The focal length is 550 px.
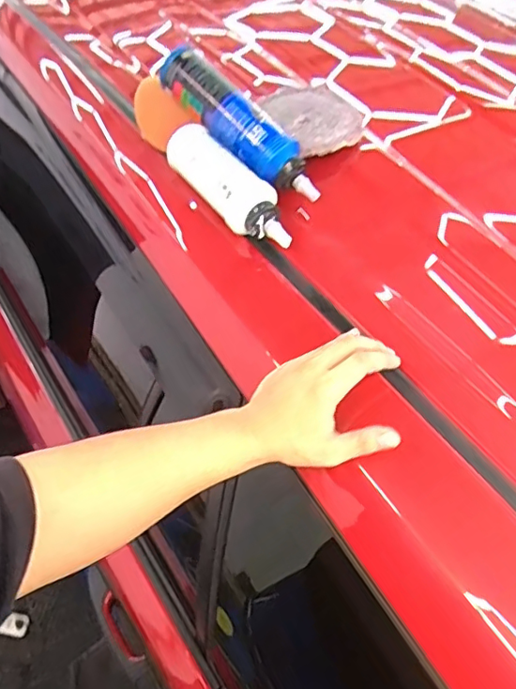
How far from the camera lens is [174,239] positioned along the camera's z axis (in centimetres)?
250.3

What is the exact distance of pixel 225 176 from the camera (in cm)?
60.1

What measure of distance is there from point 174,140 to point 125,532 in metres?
0.451

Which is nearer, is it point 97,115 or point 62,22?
point 62,22

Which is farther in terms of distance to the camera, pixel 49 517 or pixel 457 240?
pixel 457 240

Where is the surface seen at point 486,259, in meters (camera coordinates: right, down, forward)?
(0.994, -0.369, 2.384)

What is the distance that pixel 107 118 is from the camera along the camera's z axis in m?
2.573

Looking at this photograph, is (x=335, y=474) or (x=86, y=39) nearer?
(x=335, y=474)

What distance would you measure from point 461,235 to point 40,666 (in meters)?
2.306

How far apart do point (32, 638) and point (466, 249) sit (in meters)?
2.263

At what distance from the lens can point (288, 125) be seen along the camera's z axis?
0.718 m

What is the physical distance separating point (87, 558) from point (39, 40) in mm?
2198

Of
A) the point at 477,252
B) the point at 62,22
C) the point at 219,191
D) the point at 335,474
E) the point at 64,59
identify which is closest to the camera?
the point at 219,191

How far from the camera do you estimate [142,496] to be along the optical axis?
1.339ft

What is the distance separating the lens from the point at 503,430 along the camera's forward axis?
2555 mm

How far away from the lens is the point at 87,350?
8.317ft

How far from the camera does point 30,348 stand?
2.321 metres

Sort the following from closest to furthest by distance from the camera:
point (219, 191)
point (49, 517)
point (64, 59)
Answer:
point (49, 517)
point (219, 191)
point (64, 59)

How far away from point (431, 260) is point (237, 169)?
1971 millimetres

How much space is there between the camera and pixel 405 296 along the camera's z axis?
2633 millimetres

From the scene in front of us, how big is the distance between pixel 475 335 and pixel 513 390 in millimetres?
285

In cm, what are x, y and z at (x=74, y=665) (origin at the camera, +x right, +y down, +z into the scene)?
(-60.8, 106.2, 181.6)

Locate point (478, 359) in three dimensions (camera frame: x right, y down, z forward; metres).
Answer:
(0.981, 0.069, 2.433)
